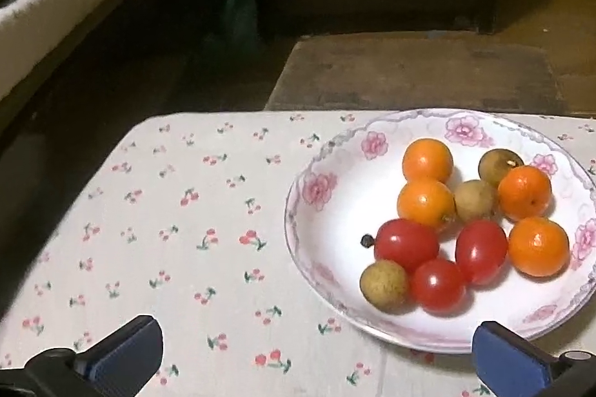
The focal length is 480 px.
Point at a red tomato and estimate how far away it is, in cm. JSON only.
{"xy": [481, 249], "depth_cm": 24.2}
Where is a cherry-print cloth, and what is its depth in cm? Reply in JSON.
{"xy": [173, 234], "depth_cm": 31.3}
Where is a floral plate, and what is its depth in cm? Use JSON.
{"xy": [345, 194], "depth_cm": 30.4}
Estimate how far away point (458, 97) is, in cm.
40.8
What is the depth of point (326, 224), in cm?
28.6
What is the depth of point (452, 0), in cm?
96.3
